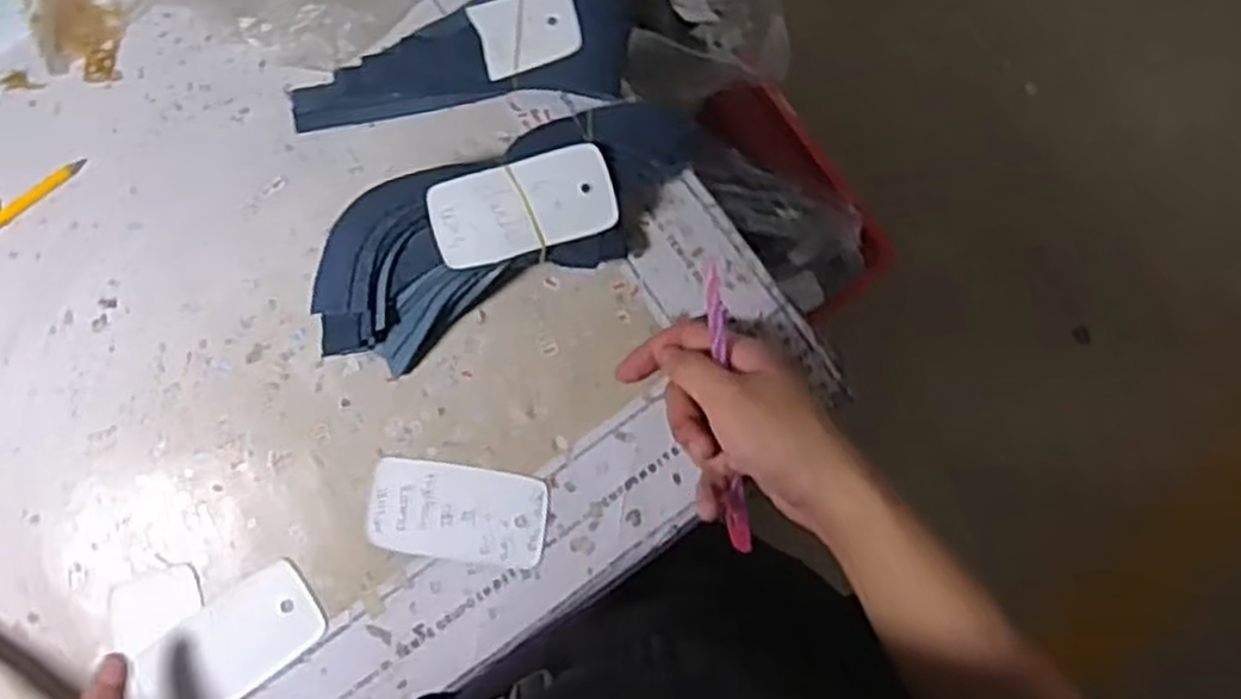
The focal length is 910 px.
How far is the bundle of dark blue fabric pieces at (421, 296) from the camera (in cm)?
54.7
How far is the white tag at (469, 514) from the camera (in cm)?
53.5
